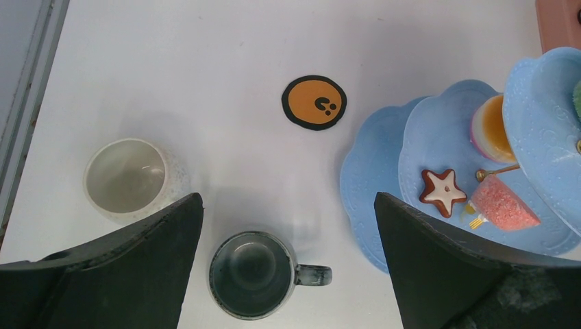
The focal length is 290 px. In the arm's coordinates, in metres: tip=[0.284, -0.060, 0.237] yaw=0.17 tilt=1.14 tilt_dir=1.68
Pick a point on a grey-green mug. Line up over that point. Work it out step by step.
Grey-green mug: at (257, 272)
Going straight down, the gripper lands at: (268, 224)
Error right in the image ≈ -0.013 m
Error up in the image ≈ -0.056 m
Image right, in the arm's axes = (cos(yaw), sin(yaw)) = (cos(0.17), sin(0.17)) = (0.986, 0.169)
Image up, in the arm's axes = (-sin(yaw), cos(yaw)) = (-0.169, 0.986)
Move = error right · image right + error up · image up = -0.013 · (0.986, 0.169) + (-0.056) · (-0.169, 0.986) = (-0.003, -0.057) m
Goal = tip + move = (0.284, -0.060) + (-0.003, -0.057) = (0.281, -0.117) m
Length of the move = √((-0.003)² + (-0.057)²) = 0.057 m
Lined up before the move (within 0.02 m)? 0.057 ≥ 0.02, so no
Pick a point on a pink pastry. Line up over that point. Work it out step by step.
Pink pastry: at (495, 201)
Going straight down, the gripper lands at: (268, 224)
Error right in the image ≈ 0.193 m
Error up in the image ≈ 0.012 m
Image right, in the arm's axes = (cos(yaw), sin(yaw)) = (cos(0.17), sin(0.17)) = (0.986, 0.169)
Image up, in the arm's axes = (-sin(yaw), cos(yaw)) = (-0.169, 0.986)
Move = error right · image right + error up · image up = 0.193 · (0.986, 0.169) + 0.012 · (-0.169, 0.986) = (0.188, 0.044) m
Goal = tip + move = (0.284, -0.060) + (0.188, 0.044) = (0.472, -0.016) m
Length of the move = √(0.188² + 0.044²) = 0.193 m
Lined up before the move (within 0.02 m)? 0.193 ≥ 0.02, so no
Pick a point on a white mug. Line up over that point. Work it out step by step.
White mug: at (136, 179)
Going straight down, the gripper lands at: (268, 224)
Error right in the image ≈ -0.159 m
Error up in the image ≈ 0.052 m
Image right, in the arm's axes = (cos(yaw), sin(yaw)) = (cos(0.17), sin(0.17)) = (0.986, 0.169)
Image up, in the arm's axes = (-sin(yaw), cos(yaw)) = (-0.169, 0.986)
Move = error right · image right + error up · image up = -0.159 · (0.986, 0.169) + 0.052 · (-0.169, 0.986) = (-0.166, 0.024) m
Goal = tip + move = (0.284, -0.060) + (-0.166, 0.024) = (0.118, -0.036) m
Length of the move = √((-0.166)² + 0.024²) = 0.168 m
Lined up before the move (within 0.02 m)? 0.168 ≥ 0.02, so no
